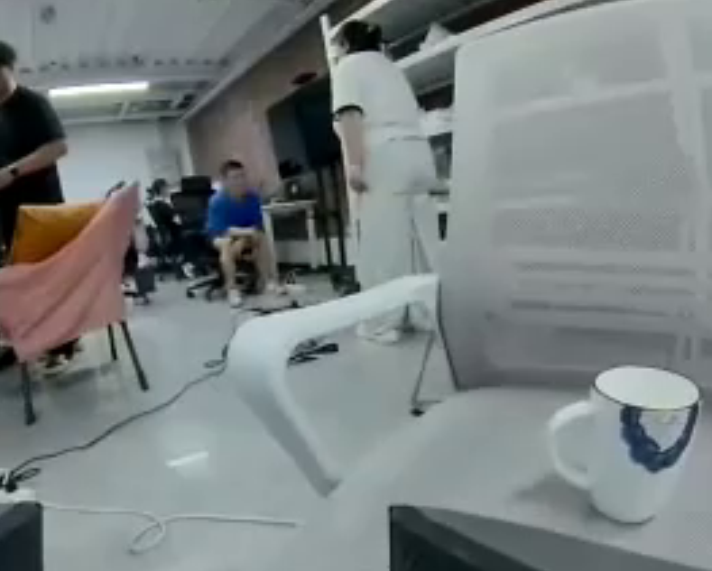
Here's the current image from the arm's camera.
### Need to know the nearer one: pixel (274, 6) or pixel (136, 345).
pixel (136, 345)

### distance camera pixel (174, 382)
(Unit: m)
1.55

### distance from camera to pixel (150, 90), in m?
4.52

### Can you tell how far pixel (115, 120) is from the camera, in m?
4.46

### Give the depth of pixel (253, 515) relative to the camera. (Unit: m)
0.80

### dist pixel (274, 6) to pixel (47, 66), in m?
2.69

### What's the depth to pixel (47, 66), in m?
3.48

